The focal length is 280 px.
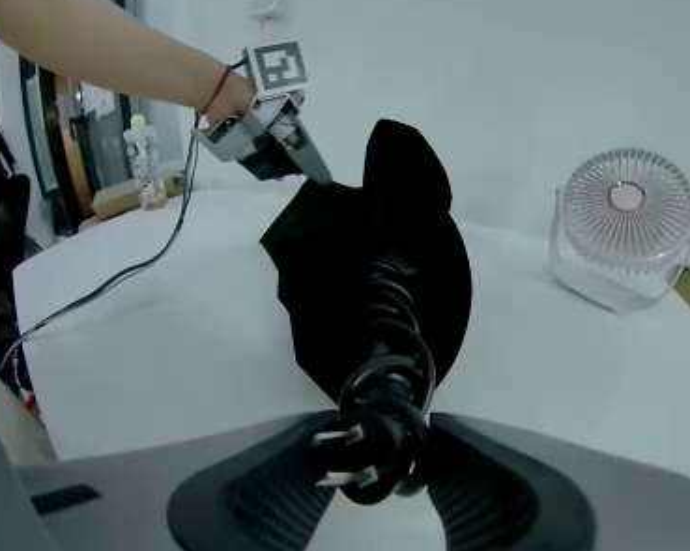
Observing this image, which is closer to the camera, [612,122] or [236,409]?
[236,409]

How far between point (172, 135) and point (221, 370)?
1636 mm

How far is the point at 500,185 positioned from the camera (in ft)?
1.76

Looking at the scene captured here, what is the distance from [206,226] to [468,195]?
0.56 metres

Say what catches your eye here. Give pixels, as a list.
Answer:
- coiled cord (384, 434)

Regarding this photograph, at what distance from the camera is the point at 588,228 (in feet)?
0.75

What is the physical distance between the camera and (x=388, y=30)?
48.3 cm

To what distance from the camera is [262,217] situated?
0.56 metres

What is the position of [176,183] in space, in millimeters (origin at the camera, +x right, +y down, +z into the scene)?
(-542, -289, 838)

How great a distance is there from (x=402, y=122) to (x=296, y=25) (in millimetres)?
366

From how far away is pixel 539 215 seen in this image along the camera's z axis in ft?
1.73

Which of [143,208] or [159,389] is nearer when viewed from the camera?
[159,389]

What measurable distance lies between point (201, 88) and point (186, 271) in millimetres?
234

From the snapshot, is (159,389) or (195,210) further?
(195,210)

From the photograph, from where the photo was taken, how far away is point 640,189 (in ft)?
0.62

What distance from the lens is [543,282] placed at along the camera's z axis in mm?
294

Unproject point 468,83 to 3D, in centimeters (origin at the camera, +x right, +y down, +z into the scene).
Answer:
(23.5, -39.2, 46.9)

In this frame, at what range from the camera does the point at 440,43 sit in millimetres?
454
